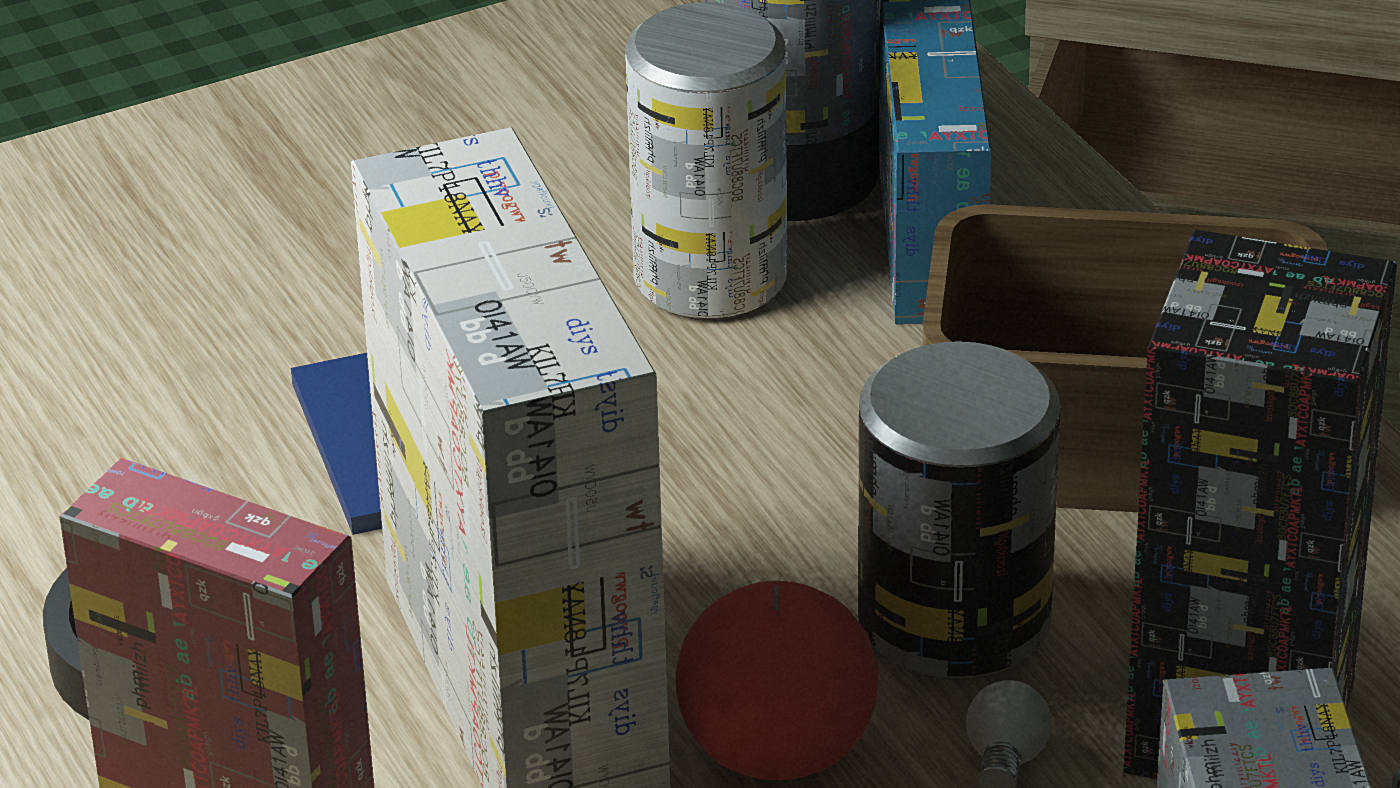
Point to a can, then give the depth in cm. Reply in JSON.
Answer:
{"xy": [957, 509], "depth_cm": 147.9}

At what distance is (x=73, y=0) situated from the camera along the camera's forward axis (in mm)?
3110

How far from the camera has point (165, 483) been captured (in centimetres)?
136.2

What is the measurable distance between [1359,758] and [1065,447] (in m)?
0.28

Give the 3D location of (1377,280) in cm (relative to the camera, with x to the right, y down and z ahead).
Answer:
(23.4, -3.9, 140.0)

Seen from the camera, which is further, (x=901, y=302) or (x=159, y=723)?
(x=901, y=302)

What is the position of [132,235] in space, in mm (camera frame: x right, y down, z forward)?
(-249, -70, 1780)

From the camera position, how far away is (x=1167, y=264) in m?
1.66

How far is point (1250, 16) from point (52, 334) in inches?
35.82

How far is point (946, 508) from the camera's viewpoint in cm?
148.0

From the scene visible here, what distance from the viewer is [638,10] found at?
1.92 metres

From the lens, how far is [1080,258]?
5.455 ft

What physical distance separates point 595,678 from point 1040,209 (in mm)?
336

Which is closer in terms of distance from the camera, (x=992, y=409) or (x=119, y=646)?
(x=119, y=646)

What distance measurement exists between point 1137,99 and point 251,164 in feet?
3.11

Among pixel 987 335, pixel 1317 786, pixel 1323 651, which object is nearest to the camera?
pixel 1317 786

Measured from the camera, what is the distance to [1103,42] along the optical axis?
241.7 cm

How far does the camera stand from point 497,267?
4.630 feet
